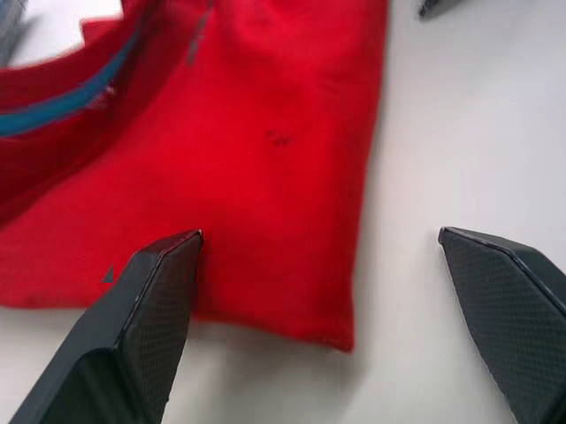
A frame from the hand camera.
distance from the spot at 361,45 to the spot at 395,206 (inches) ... 2.6
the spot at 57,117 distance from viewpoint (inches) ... 5.7
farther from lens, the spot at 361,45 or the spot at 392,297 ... spot at 361,45
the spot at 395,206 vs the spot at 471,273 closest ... spot at 471,273
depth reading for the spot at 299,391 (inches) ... 3.7
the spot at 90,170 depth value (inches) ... 5.8
